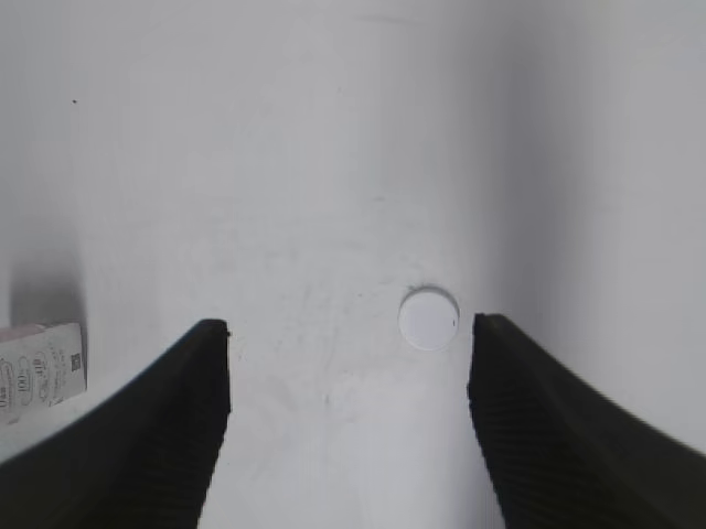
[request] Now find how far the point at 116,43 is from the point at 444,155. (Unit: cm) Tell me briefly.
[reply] Around 22.6 cm, point to point.
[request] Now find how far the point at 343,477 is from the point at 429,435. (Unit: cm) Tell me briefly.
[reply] Around 6.6 cm, point to point.
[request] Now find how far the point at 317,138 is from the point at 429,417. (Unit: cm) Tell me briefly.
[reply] Around 19.6 cm, point to point.
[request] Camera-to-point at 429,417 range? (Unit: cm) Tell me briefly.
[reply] Estimated at 35.7 cm.
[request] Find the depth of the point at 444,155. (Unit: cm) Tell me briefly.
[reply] Around 33.6 cm.
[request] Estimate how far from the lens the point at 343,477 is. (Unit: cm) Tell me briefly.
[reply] Looks like 36.8 cm.
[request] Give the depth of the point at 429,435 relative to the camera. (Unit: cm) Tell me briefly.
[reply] Close to 35.7 cm.
